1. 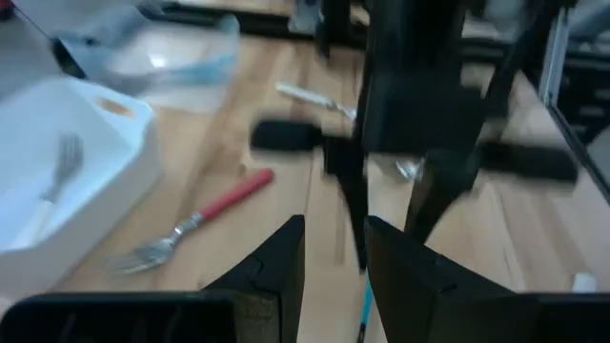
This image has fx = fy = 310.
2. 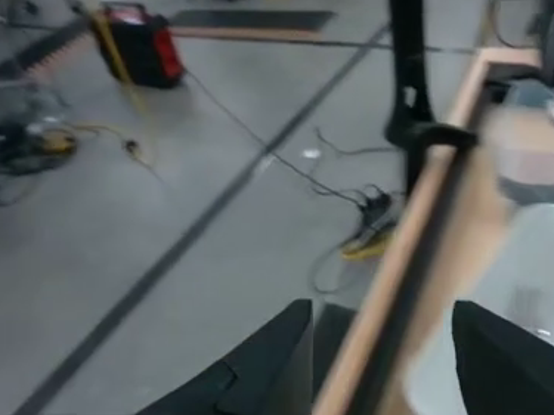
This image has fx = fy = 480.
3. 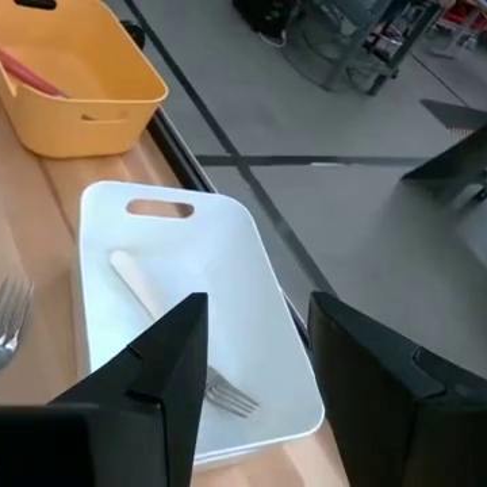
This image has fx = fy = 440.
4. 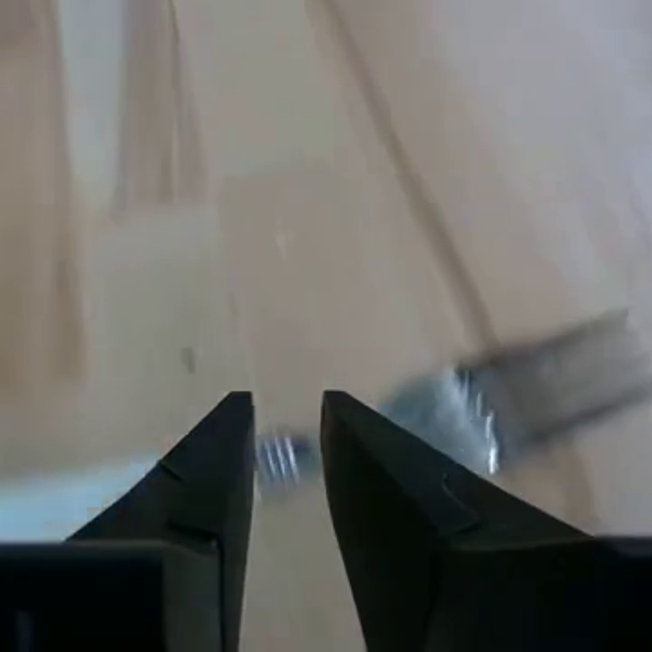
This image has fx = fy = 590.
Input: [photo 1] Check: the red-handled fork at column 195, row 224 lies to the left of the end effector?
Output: yes
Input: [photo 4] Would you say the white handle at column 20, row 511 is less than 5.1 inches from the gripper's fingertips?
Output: yes
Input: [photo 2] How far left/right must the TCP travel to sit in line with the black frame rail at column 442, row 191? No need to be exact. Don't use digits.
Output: right: four inches
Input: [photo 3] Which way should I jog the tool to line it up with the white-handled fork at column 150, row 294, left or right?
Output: left
